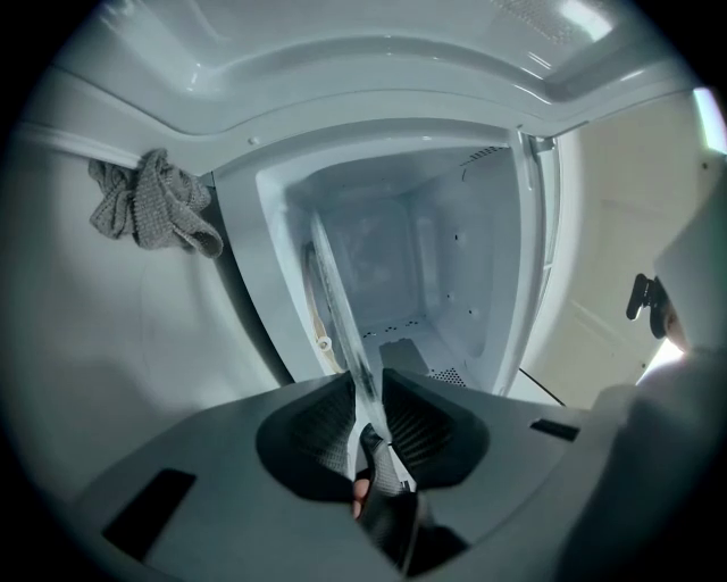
Query: how far away is the point at (336, 225) from the camera in this shot
Report lengths in meters. Round it.
Result: It's about 0.32 m away.
Query: Say which is nearer to the lens: the point at (424, 239) or the point at (429, 373).
Result: The point at (429, 373).
Query: For this image, determine the depth of the point at (357, 221). Report lengths in meters. Round it.
Result: The depth is 0.32 m.
